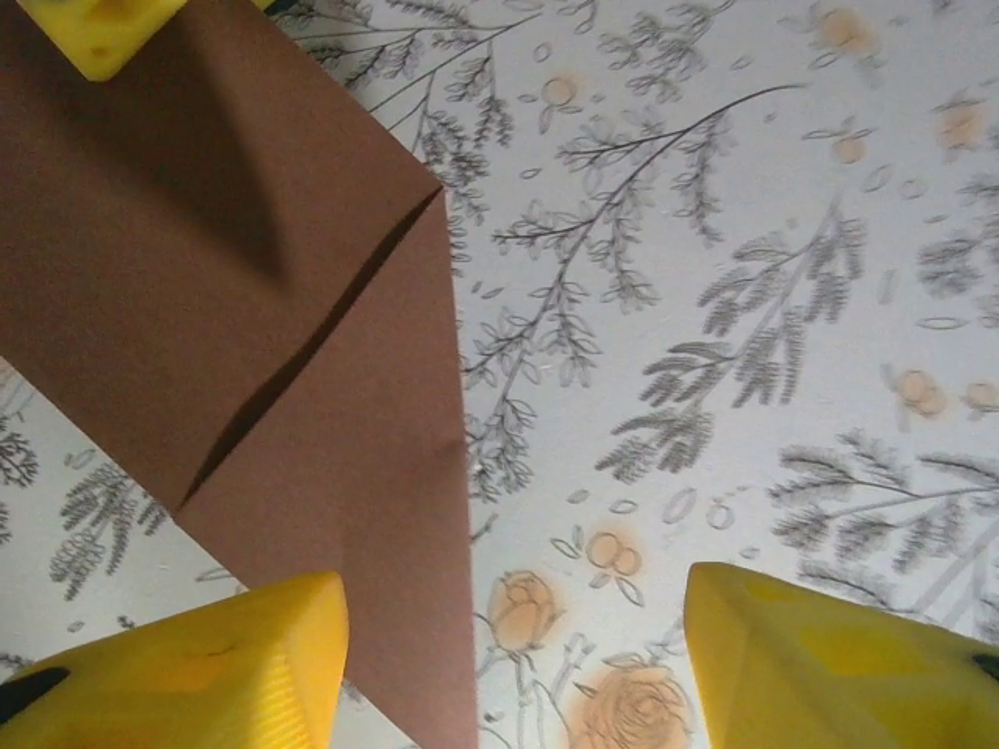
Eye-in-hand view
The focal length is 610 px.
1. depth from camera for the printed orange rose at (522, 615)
5.9 inches.
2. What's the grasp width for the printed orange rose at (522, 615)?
0.7 inches.
